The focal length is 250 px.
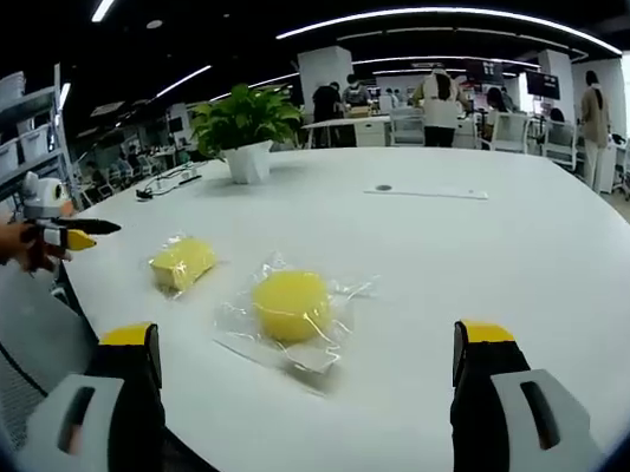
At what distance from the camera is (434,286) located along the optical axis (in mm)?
269

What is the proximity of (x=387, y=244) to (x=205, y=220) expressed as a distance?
0.426 meters

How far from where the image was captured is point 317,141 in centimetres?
378.3

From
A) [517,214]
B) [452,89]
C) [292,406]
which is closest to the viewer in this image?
[292,406]

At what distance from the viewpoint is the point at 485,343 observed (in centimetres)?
7.4

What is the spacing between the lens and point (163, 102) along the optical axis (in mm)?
4550

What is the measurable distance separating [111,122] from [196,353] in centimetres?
649.8

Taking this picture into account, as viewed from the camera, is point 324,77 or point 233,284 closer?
point 233,284

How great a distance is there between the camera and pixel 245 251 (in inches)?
16.04

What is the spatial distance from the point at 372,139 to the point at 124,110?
18.449 feet

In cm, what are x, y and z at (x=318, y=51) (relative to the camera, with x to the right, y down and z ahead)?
(11.1, -396.8, 429.4)

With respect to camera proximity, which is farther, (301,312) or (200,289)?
(200,289)

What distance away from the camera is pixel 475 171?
0.613 metres

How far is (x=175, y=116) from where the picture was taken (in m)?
4.525

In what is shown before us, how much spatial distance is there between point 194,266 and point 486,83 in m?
3.470

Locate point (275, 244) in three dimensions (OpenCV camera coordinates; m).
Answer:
(-0.065, 0.015, 0.414)

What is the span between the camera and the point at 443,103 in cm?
205.7

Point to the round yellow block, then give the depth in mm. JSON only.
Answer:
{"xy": [290, 303], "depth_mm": 232}
